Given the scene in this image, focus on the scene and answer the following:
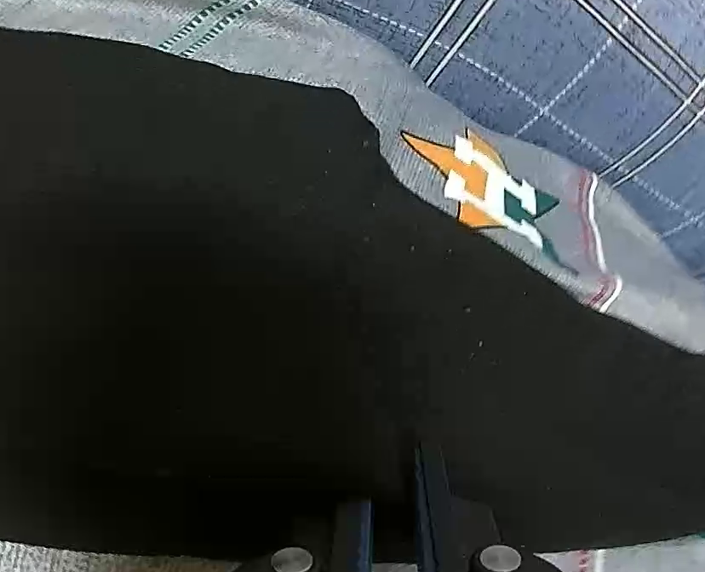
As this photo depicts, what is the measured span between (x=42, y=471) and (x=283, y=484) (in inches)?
2.14

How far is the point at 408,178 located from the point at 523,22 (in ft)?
0.417

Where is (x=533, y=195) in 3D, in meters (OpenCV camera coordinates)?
(0.099, -0.051, 0.276)

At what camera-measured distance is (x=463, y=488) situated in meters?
0.136

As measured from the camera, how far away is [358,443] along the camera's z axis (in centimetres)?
12.4

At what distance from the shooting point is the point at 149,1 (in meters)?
0.190

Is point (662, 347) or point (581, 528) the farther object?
point (662, 347)

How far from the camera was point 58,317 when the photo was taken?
0.102m

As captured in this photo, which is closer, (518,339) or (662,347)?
(518,339)

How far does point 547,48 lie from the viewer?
26.3 centimetres

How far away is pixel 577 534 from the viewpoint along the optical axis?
0.497ft

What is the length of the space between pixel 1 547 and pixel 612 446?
20.1 centimetres

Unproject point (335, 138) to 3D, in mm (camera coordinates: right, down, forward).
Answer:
(-6, -49, 168)

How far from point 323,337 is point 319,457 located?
3.1 centimetres

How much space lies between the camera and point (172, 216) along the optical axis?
0.409ft

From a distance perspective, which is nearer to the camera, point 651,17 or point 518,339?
point 518,339

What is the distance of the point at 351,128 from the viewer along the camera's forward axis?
0.570ft
